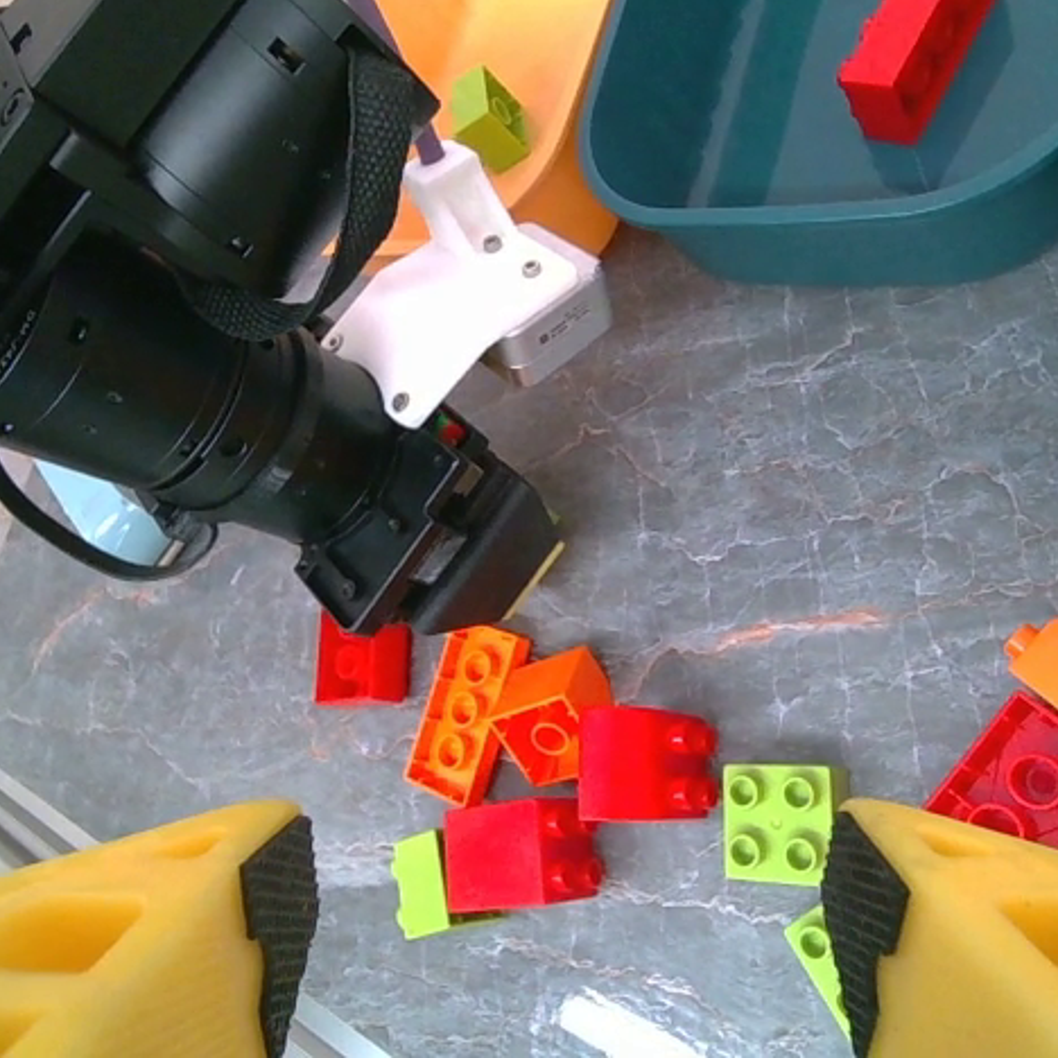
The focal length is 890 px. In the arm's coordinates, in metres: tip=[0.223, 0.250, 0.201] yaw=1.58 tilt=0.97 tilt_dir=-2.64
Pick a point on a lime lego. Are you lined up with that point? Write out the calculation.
Lime lego: at (491, 116)
Going straight down, the gripper lands at: (954, 839)
Gap right in the picture ≈ -0.136 m
Gap up in the picture ≈ 0.290 m
Picture right, in the arm's axes = (cos(yaw), sin(yaw)) = (cos(1.58), sin(1.58)) = (-0.009, 1.000)
Picture up, in the arm's axes = (-sin(yaw), cos(yaw)) = (-1.000, -0.009)
Move = gap right × picture right + gap up × picture up = -0.136 × (-0.009, 1.000) + 0.290 × (-1.000, -0.009) = (-0.289, -0.139) m
New position = tip + move = (0.223, 0.250) + (-0.289, -0.139) = (-0.066, 0.111) m
Length of the move = √((-0.289)² + (-0.139)²) = 0.321 m
Lined up (within 0.02 m)? 0.321 ≥ 0.02, so no
